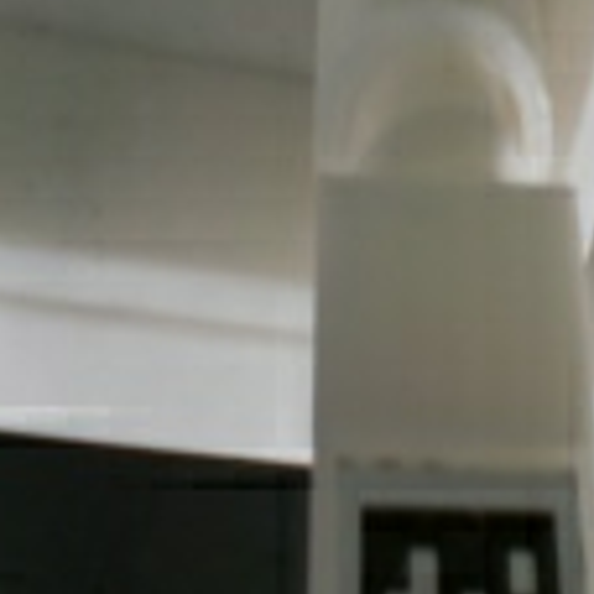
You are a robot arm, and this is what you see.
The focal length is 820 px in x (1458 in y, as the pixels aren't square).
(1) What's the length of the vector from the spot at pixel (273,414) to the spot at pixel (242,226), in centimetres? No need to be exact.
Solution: 2
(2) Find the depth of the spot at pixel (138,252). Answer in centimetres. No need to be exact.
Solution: 13
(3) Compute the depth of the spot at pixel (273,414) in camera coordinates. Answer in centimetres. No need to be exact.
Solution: 15
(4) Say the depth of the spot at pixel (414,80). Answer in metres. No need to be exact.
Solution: 0.11
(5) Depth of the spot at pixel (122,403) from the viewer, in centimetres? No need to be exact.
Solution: 15
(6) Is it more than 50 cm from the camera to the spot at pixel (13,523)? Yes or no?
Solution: no
